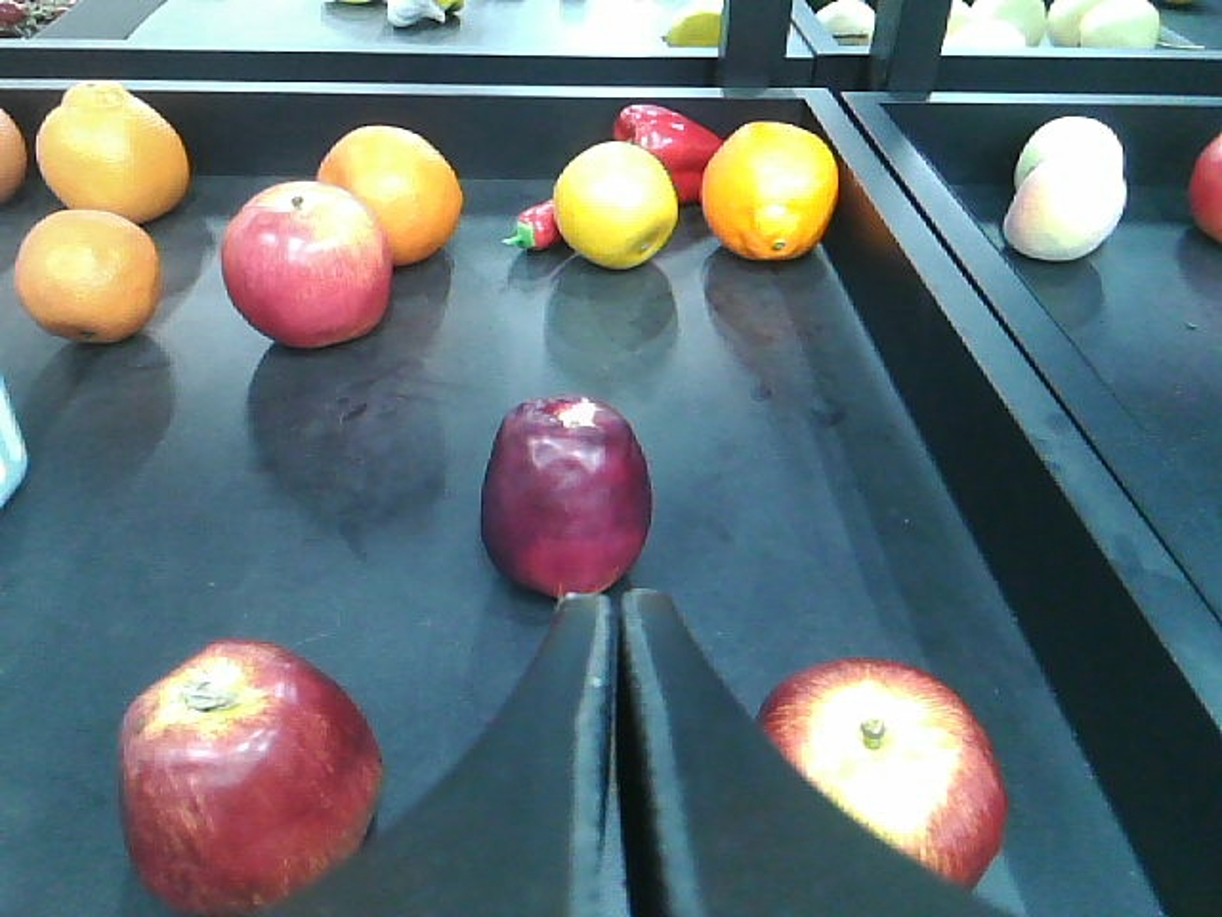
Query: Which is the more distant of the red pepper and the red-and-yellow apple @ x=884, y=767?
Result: red pepper
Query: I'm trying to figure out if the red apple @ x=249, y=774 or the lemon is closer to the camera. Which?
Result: red apple
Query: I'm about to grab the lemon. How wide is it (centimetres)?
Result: 8.4
